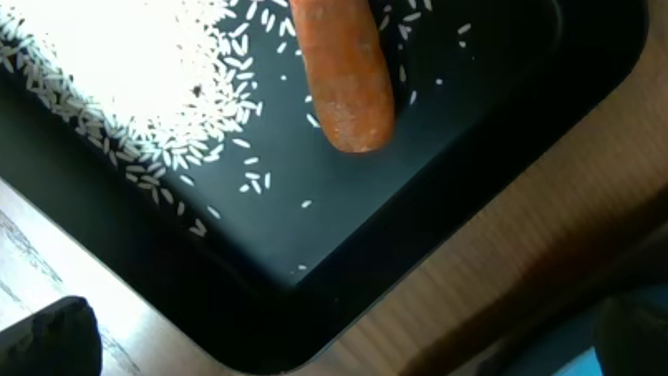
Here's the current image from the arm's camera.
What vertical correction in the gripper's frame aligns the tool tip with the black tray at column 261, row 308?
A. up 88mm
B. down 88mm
B

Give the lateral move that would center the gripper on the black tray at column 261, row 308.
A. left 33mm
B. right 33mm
A

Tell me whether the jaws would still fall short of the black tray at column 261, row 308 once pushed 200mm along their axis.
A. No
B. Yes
A

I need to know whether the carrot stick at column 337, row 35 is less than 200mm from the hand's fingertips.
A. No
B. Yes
B

